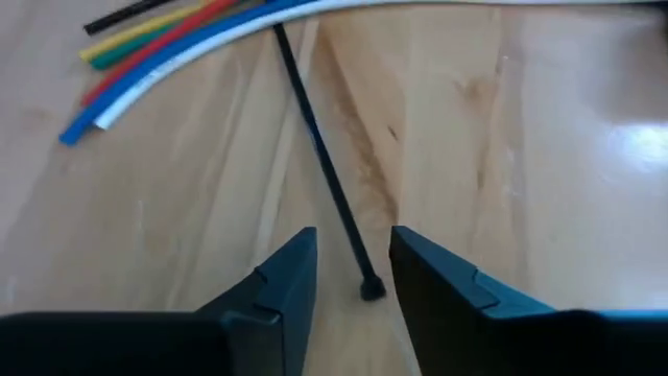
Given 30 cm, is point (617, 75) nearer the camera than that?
yes
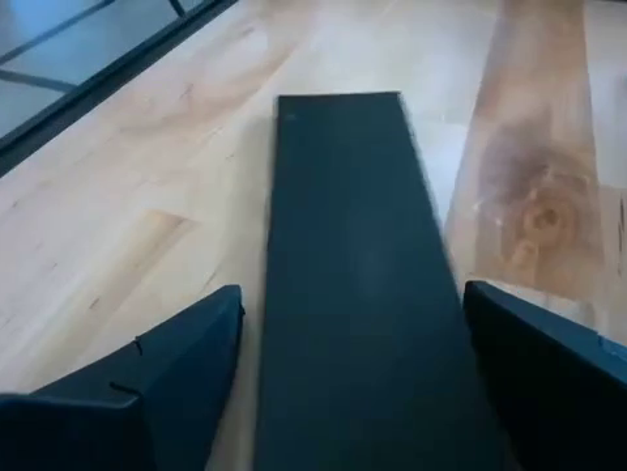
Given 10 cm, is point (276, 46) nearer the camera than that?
no
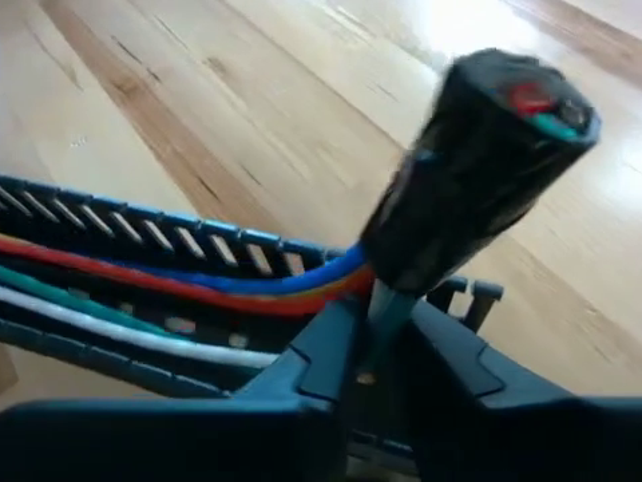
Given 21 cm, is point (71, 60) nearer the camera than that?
no
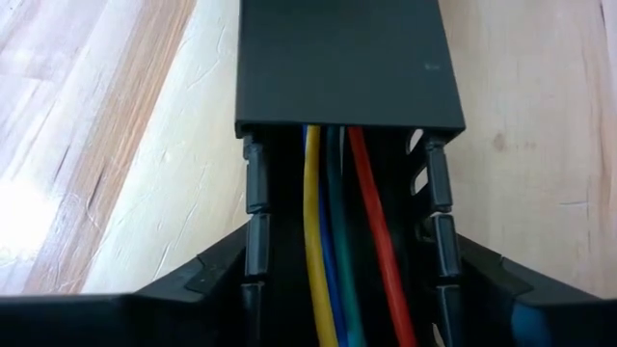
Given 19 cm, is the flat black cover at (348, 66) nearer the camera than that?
yes
